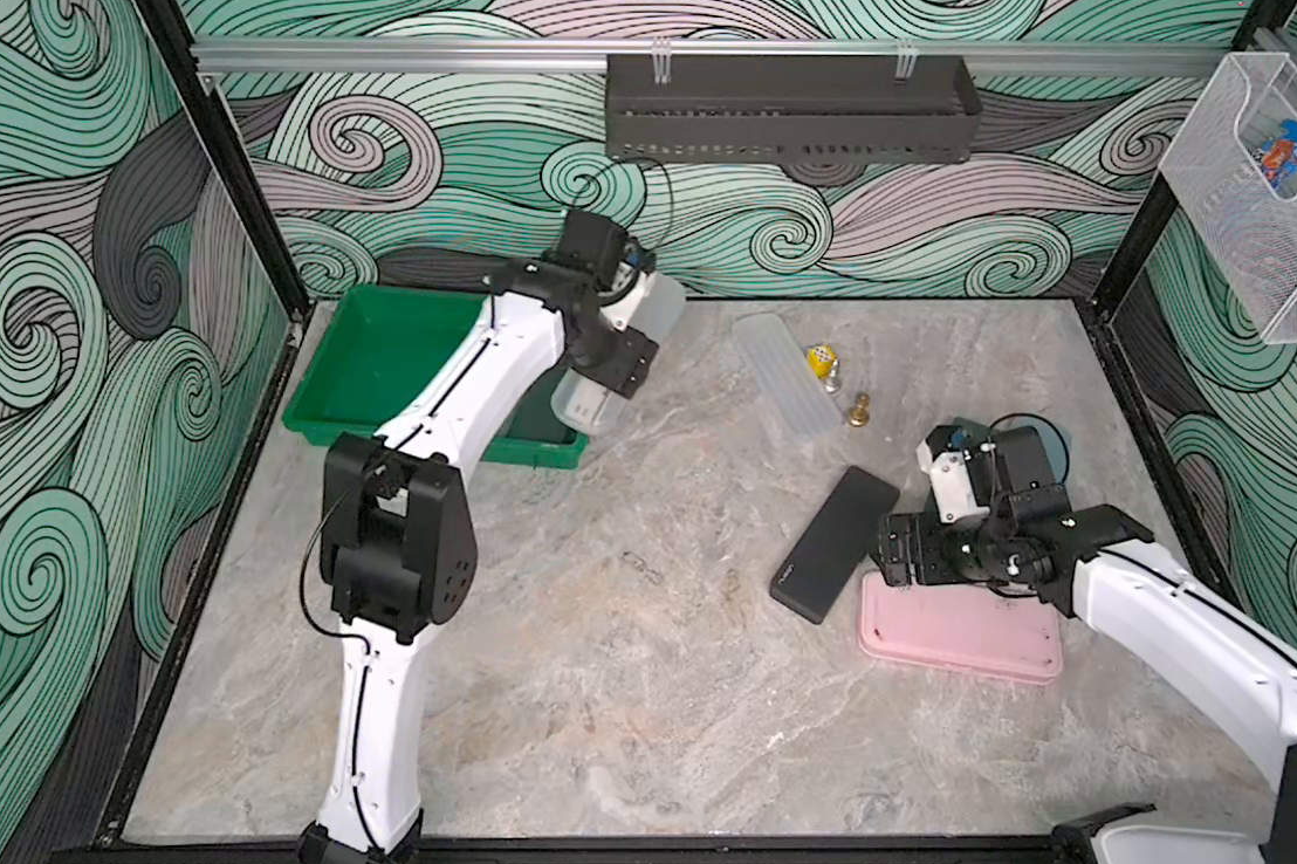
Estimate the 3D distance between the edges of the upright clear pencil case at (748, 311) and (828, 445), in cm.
23.1
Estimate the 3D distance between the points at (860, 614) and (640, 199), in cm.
59.9
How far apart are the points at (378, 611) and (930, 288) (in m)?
0.94
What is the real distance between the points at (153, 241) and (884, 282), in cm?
94.3
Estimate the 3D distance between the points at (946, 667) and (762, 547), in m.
0.23
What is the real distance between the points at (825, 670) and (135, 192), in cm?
89.1
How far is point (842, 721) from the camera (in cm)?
86.0
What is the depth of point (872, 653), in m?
0.89
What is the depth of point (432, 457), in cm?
56.9
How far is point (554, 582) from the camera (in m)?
0.96
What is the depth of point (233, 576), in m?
0.97
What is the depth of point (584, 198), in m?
1.15
